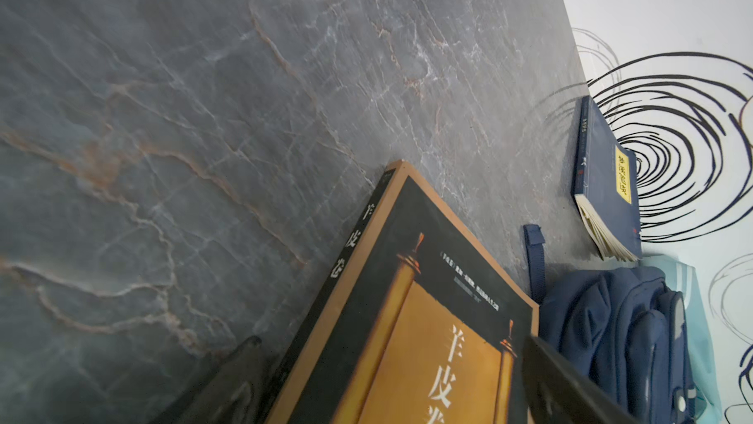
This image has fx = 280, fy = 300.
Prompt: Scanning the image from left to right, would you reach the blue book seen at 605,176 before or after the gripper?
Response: After.

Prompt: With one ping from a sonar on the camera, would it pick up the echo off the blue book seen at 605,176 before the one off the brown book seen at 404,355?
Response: No.

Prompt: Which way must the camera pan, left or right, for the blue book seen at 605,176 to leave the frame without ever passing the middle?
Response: Left.

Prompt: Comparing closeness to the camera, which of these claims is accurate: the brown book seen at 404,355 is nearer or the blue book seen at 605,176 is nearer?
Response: The brown book is nearer.

